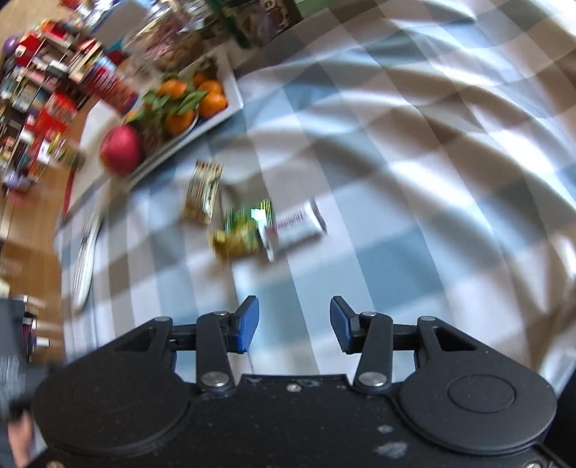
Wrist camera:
(1) Are the camera and the spot at pixel column 129, row 99 more than 10 inches apart? (Y/N)
Solution: Y.
(2) depth from camera for the red apple
(in inches) Leave out the unit.
Solution: 12.1
(3) Give me the depth of the spot at pixel column 172, row 147. (in inches) Leave out the unit.
Solution: 13.5
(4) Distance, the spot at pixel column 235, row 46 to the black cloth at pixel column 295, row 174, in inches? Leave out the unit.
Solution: Black cloth not found.
